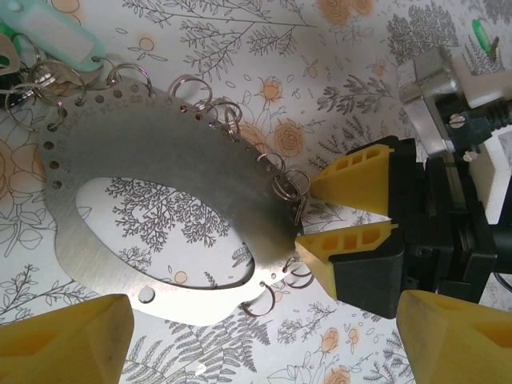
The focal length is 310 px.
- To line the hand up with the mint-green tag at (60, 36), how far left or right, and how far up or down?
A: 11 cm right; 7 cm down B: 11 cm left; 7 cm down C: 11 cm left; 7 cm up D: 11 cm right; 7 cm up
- C
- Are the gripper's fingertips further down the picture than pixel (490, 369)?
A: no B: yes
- A
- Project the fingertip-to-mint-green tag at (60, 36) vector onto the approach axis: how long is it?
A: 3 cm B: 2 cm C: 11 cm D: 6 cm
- C
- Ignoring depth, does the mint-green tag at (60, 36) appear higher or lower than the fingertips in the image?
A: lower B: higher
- B
